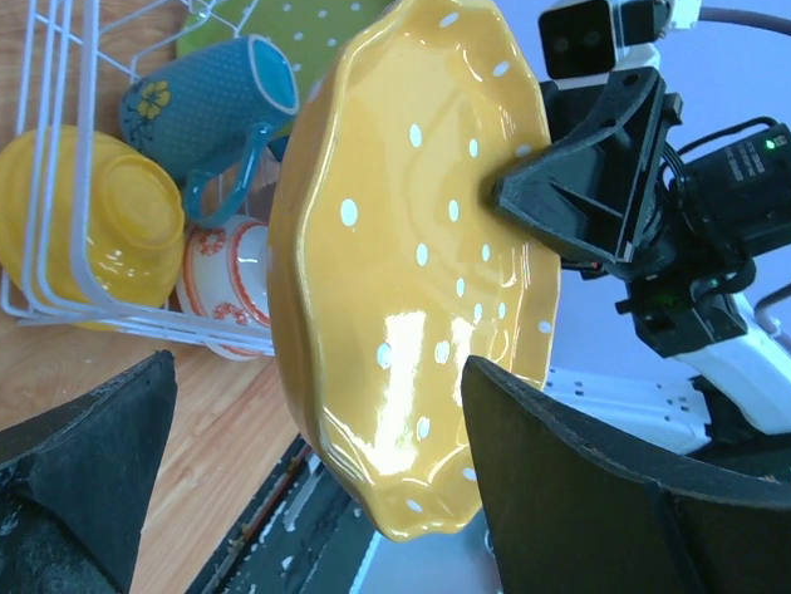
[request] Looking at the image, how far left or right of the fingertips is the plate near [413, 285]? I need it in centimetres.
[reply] 3.4 centimeters to the right.
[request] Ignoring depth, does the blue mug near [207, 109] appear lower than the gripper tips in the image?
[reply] Nope.
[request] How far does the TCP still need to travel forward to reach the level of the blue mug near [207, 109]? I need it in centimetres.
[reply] 22.3 centimeters.
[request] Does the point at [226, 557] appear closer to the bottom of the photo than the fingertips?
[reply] Yep.
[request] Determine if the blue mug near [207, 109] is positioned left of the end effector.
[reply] Yep.
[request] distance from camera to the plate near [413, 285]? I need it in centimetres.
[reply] 19.7 centimeters.
